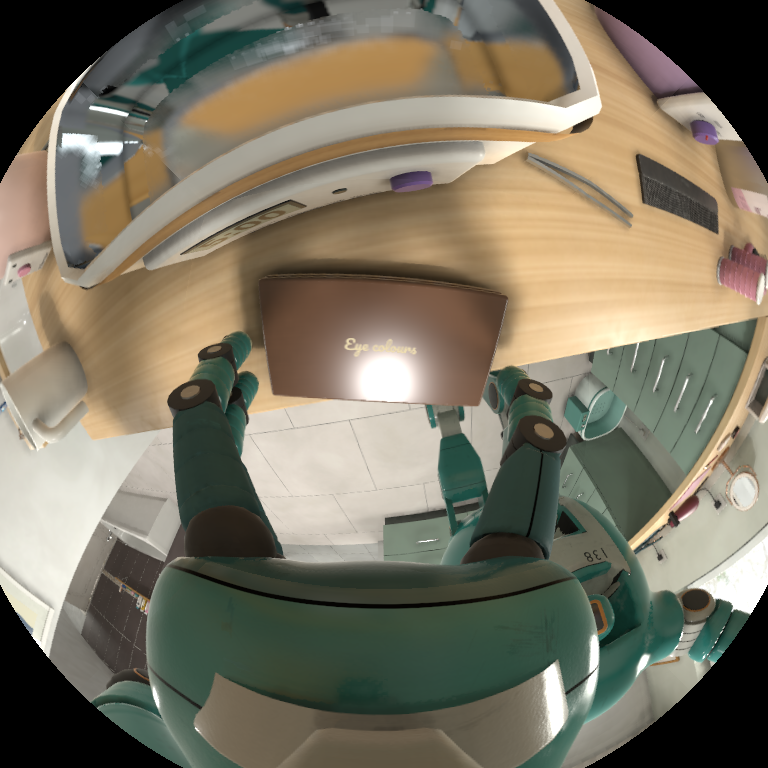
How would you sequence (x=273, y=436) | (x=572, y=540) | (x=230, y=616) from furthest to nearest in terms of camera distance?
1. (x=273, y=436)
2. (x=572, y=540)
3. (x=230, y=616)

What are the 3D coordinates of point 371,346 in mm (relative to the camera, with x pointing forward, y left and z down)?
(132, 6, -19)

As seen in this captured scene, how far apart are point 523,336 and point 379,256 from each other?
99 millimetres

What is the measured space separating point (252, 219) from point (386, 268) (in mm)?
71

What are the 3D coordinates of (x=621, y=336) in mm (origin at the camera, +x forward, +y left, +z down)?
(142, -185, -37)

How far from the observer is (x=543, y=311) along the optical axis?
0.14 m

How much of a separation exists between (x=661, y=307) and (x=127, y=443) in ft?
6.65

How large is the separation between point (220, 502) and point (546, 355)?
18.5cm

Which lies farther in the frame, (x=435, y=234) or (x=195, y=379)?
(x=435, y=234)

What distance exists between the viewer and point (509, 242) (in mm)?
116

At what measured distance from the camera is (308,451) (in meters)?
1.40

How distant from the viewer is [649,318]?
5.18 inches

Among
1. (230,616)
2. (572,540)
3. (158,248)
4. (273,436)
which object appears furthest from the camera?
(273,436)

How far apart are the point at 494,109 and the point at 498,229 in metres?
0.09

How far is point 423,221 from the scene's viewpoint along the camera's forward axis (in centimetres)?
11.2

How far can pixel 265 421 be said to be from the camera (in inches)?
50.69

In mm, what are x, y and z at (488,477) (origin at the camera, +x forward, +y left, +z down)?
(1567, -695, 622)

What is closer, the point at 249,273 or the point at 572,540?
the point at 249,273

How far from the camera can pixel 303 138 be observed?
4.0cm

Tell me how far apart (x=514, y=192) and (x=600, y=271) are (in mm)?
80

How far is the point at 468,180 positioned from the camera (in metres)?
0.10

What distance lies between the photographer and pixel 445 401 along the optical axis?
5.95 inches

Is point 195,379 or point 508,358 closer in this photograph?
point 195,379
